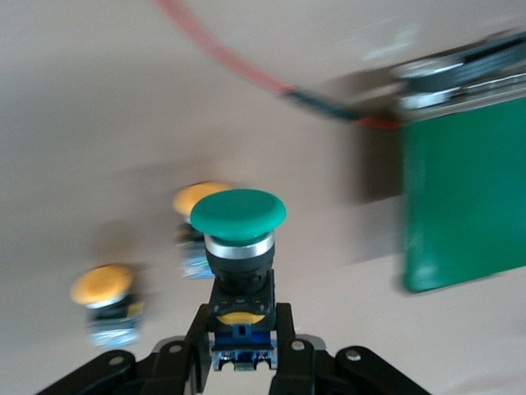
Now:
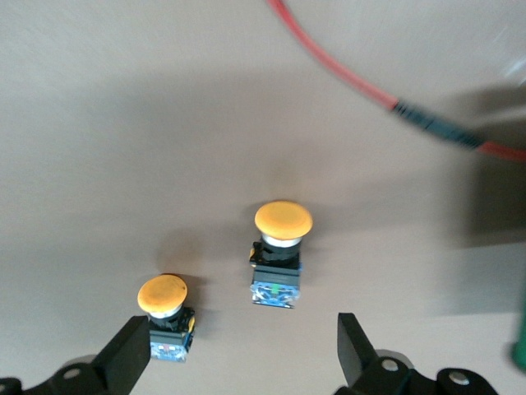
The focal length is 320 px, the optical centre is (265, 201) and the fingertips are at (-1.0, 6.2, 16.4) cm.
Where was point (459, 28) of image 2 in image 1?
[329, 22]
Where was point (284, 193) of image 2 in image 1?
[204, 175]
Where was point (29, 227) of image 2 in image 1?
out of view
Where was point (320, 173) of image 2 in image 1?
[233, 153]
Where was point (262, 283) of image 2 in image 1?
[195, 258]
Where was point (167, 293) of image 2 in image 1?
[107, 284]
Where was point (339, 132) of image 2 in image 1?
[242, 116]
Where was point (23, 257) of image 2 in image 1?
out of view
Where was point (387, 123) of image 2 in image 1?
[282, 105]
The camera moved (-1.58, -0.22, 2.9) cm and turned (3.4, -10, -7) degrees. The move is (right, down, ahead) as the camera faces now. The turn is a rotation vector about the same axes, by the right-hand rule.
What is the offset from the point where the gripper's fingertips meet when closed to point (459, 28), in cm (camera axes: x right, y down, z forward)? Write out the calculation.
Same point in image 1: (329, 22)
Lens distortion: small
With the camera's turn undone = (329, 22) rotated by (-3.4, 10, 7) degrees = (408, 49)
Shift in x = 408 - 459 = -51 px
Pixels from centre = 408 - 265 = 143 px
Depth = (focal length × move right - pixels from centre × move ahead) / shift = (320 × (-1.58) - 143 × 2.9) / (-51) = (-505.6 - 414.7) / (-51) = -920.3 / (-51) = 18.0 cm
Right of the camera ≈ 11.0 cm
Down from the camera ≈ -9.8 cm
From the fingertips = (right, down, depth) - fingertips = (11.0, -9.8, 18.0) - (-1.0, 6.2, 16.4) = (12.0, -16.0, 1.6) cm
Between the fingers? no
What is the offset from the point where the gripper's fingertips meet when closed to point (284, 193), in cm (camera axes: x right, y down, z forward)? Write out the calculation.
Same point in image 1: (204, 175)
Lens distortion: small
With the camera's turn undone = (204, 175) rotated by (-3.4, 10, 7) degrees = (263, 191)
Shift in x = 263 - 284 = -21 px
Pixels from centre = 263 - 265 = -2 px
Depth = (focal length × move right - pixels from centre × move ahead) / shift = (320 × (-1.58) - (-2) × 2.9) / (-21) = (-505.6 - (-5.8)) / (-21) = -499.8 / (-21) = 23.8 cm
Right of the camera = (x - centre x) × depth / focal length = (284 - 265) × 23.8 / 320 = 1.4 cm
Down from the camera = (y - centre y) × depth / focal length = (193 - 201) × 23.8 / 320 = -0.6 cm
From the fingertips = (right, down, depth) - fingertips = (1.4, -0.6, 23.8) - (-1.0, 6.2, 16.4) = (2.4, -6.8, 7.4) cm
Between the fingers? no
